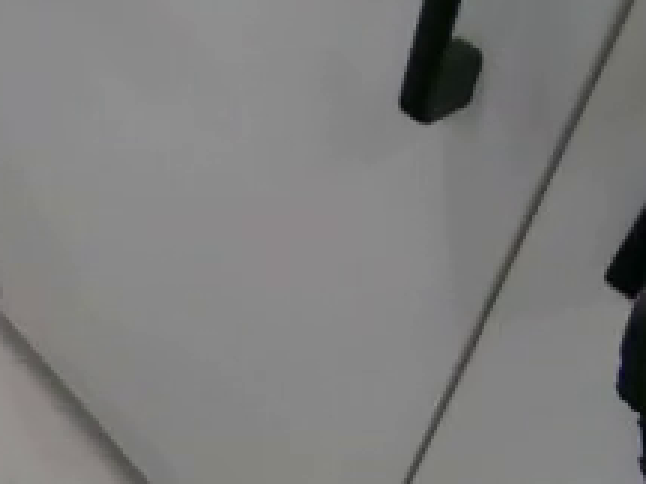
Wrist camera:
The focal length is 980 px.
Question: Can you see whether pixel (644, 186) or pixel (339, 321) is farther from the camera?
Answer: pixel (339, 321)

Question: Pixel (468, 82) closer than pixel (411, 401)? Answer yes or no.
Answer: yes

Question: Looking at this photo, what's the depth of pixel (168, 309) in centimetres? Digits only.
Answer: 54.6

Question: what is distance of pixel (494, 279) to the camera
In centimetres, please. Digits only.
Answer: 33.1

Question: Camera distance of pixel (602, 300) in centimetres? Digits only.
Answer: 30.0

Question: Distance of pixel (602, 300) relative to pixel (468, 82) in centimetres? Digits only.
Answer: 7.6

